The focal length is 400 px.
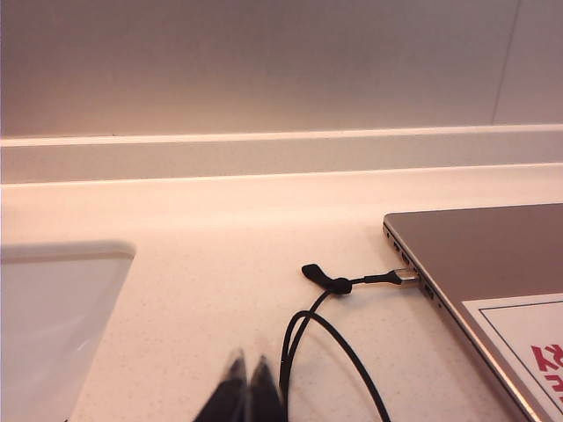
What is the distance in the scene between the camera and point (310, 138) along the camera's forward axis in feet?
1.657

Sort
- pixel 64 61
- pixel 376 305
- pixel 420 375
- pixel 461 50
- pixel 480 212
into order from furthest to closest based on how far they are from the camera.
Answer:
pixel 461 50
pixel 64 61
pixel 480 212
pixel 376 305
pixel 420 375

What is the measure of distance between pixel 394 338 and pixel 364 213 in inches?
7.12

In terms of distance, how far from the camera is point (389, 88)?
0.505 meters

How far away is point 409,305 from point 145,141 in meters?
0.358

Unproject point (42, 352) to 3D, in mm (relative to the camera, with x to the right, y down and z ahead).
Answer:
(-153, 87, 248)

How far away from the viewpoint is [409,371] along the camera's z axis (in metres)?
0.236

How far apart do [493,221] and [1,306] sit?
402 millimetres

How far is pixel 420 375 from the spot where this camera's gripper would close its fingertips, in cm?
17.2

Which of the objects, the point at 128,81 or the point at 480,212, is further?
the point at 128,81

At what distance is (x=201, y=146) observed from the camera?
0.491 meters

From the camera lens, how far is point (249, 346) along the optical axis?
0.826 feet

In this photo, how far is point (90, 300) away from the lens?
0.965ft

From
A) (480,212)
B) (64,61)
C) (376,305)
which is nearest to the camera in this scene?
(376,305)

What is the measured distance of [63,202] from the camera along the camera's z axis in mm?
439

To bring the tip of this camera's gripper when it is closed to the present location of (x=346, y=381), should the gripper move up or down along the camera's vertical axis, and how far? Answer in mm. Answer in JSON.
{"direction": "down", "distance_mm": 59}

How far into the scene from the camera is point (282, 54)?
1.544ft

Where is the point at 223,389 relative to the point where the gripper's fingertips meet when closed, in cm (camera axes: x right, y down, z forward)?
(-2.7, 6.0, 12.7)

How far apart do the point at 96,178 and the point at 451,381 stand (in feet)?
1.448

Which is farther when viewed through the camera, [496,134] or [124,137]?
[496,134]

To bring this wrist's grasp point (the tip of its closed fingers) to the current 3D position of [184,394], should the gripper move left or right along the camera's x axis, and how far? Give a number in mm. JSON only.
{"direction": "left", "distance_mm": 48}

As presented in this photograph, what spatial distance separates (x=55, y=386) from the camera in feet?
0.738

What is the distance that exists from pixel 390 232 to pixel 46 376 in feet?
0.888

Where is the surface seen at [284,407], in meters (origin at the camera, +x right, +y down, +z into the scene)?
(-0.002, 0.102, 0.209)

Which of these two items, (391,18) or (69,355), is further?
(391,18)

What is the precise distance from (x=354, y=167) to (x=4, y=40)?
0.425 meters

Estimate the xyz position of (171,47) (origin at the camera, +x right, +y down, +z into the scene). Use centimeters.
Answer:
(-13.3, -18.5, 45.3)
